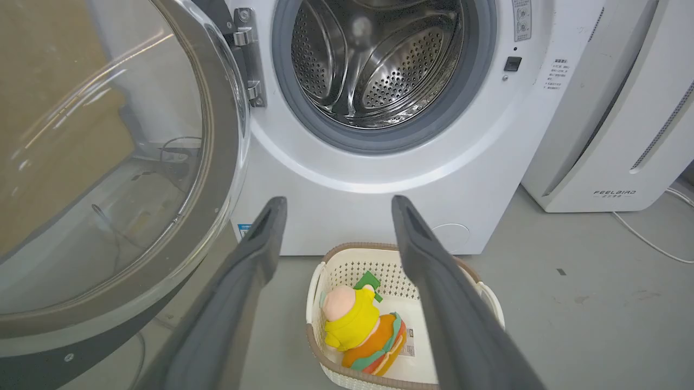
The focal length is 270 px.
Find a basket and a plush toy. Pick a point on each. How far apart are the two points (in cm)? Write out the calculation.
Basket: at (355, 258), depth ≈ 53.9 cm
Plush toy: at (367, 335), depth ≈ 45.0 cm
Difference in the image plane ≈ 11.0 cm
Depth difference = 53.9 − 45.0 = 8.9 cm
Distance = √(difference in the image plane² + depth difference²) = √(11.0² + 8.9²) = 14.1 cm
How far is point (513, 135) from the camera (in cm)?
45.9
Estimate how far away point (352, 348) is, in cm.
44.9
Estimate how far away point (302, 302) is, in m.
0.593
